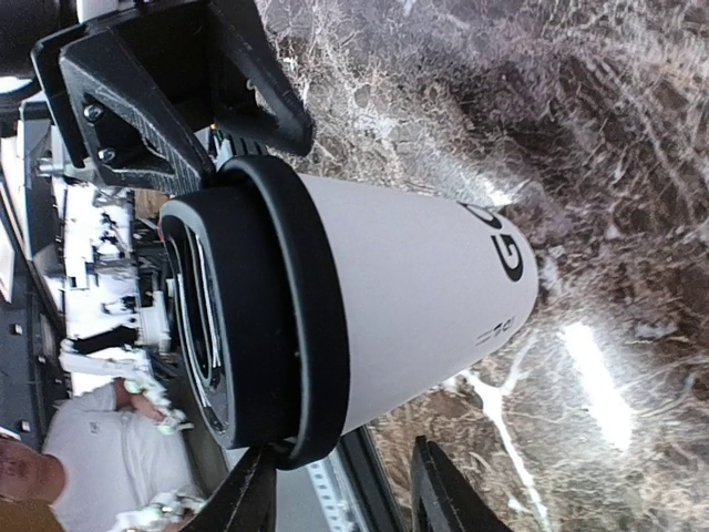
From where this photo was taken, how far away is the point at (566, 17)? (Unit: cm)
10.9 centimetres
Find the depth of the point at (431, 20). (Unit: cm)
16.7 centimetres
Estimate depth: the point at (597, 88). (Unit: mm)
107 millimetres
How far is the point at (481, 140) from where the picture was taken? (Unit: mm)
155 millimetres
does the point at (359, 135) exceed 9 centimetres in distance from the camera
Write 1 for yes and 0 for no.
1
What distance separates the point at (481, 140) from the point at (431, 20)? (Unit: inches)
3.0 inches
